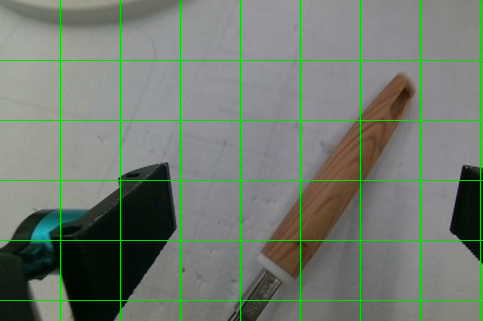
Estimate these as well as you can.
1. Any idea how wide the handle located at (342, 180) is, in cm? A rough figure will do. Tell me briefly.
2 cm wide.
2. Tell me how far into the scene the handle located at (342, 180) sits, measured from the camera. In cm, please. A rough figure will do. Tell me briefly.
Around 13 cm.
